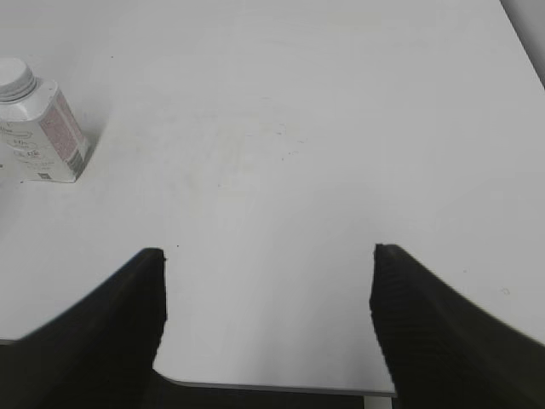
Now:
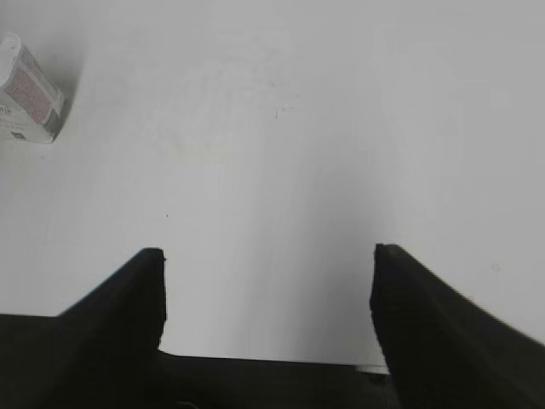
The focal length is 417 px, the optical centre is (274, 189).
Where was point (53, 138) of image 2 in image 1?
[75, 177]
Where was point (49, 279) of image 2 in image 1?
[55, 302]
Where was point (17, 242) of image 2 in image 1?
[28, 268]
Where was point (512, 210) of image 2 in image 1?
[511, 241]
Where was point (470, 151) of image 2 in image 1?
[465, 189]
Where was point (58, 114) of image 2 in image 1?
[82, 157]
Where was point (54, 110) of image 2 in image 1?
[79, 152]
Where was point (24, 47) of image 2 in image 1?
[59, 90]
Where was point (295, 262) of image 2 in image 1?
[298, 288]
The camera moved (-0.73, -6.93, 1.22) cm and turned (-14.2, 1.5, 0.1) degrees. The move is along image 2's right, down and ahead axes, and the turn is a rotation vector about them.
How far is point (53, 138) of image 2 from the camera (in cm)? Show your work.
Same point in image 1: (75, 177)
Lens distortion: small
With the camera's turn undone = (75, 177) rotated by (14.2, -1.5, -0.1) degrees = (53, 70)
Shift in y = 70 − 138 = -68 px
Pixels from centre = 70 − 189 = -119 px
Depth = (focal length × move down − pixels from centre × move ahead) ÷ shift = (417 × (-6.93) − (-119) × 1.22) ÷ (-68) = (-2889.81 − (-145.18)) ÷ (-68) = -2744.63 ÷ (-68) = 40.4 cm
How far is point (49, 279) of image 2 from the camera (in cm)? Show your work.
Same point in image 1: (55, 302)
Lens distortion: small
With the camera's turn undone = (55, 302) rotated by (14.2, -1.5, -0.1) degrees = (49, 197)
Shift in y = 197 − 279 = -82 px
Pixels from centre = 197 − 189 = 8 px
Depth = (focal length × move down − pixels from centre × move ahead) ÷ shift = (417 × (-6.93) − 8 × 1.22) ÷ (-82) = (-2889.81 − 9.76) ÷ (-82) = -2899.57 ÷ (-82) = 35.4 cm
